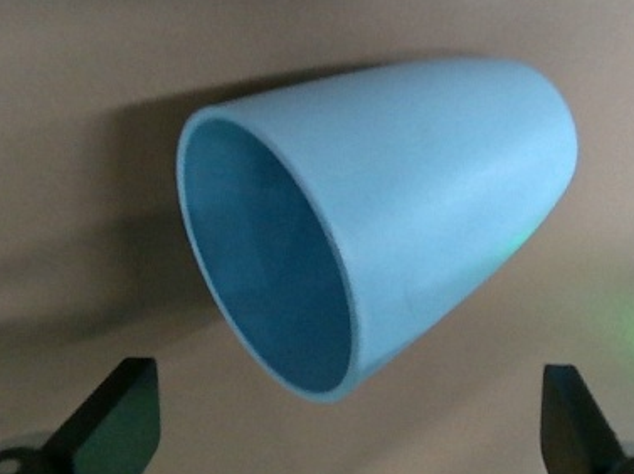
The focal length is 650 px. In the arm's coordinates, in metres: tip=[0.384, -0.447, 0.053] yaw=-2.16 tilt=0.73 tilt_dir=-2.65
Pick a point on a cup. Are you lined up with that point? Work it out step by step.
Cup: at (379, 214)
Where the gripper would land if it went straight down: (241, 293)
Gap right in the image ≈ 0.003 m
Gap up in the image ≈ 0.056 m
Image right, in the arm's axes = (cos(yaw), sin(yaw)) = (cos(-2.16), sin(-2.16)) = (-0.556, -0.831)
Image up, in the arm's axes = (-sin(yaw), cos(yaw)) = (0.831, -0.556)
Move = gap right × image right + gap up × image up = 0.003 × (-0.556, -0.831) + 0.056 × (0.831, -0.556) = (0.045, -0.034) m
Goal = tip + move = (0.384, -0.447) + (0.045, -0.034) = (0.429, -0.481) m
Distance to move = √(0.045² + (-0.034)²) = 0.056 m
Lined up (within 0.02 m)? 0.056 ≥ 0.02, so no
